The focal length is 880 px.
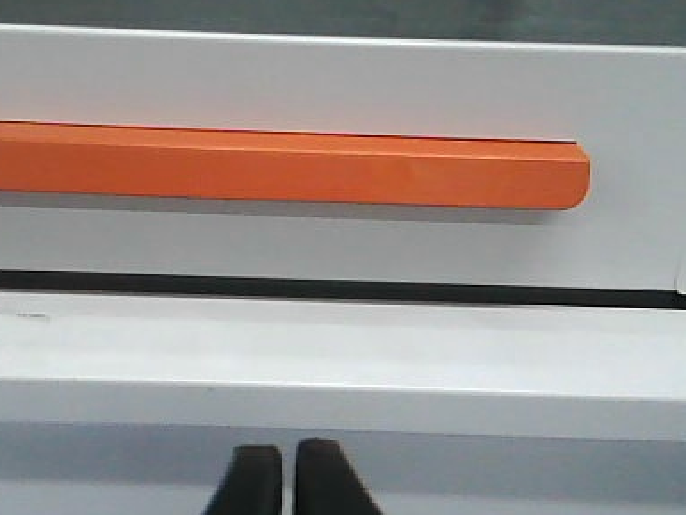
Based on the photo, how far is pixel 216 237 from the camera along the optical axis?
37.3 centimetres

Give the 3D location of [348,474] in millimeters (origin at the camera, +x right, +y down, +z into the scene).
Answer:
(1, 26, 105)

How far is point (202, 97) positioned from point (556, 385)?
18.1 centimetres

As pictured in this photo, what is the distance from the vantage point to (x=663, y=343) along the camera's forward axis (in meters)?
0.379

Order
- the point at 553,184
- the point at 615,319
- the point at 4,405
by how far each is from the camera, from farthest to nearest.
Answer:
the point at 615,319 → the point at 553,184 → the point at 4,405

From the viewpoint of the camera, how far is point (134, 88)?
1.149 feet

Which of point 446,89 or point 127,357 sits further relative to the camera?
point 446,89

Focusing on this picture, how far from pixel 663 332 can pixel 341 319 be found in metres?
0.138

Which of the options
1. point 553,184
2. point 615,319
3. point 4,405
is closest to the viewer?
point 4,405

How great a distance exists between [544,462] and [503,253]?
9.0cm

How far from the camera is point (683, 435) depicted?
0.356 metres

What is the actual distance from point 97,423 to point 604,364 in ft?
0.668

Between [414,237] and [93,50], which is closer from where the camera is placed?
[93,50]

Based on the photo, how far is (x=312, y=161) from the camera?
34.7 cm

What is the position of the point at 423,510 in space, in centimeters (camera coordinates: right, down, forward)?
(3.4, 10.6, 36.9)

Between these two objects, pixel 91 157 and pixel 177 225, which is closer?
pixel 91 157

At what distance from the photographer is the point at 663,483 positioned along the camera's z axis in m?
0.366

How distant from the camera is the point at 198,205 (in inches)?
14.26

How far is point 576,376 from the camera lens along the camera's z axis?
0.354 meters

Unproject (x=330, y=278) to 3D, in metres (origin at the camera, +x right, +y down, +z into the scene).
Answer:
(-0.005, 0.009, 0.390)

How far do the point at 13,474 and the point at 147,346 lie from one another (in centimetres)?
7.8

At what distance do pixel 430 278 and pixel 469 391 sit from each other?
0.223 ft

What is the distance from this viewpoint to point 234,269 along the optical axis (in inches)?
15.07
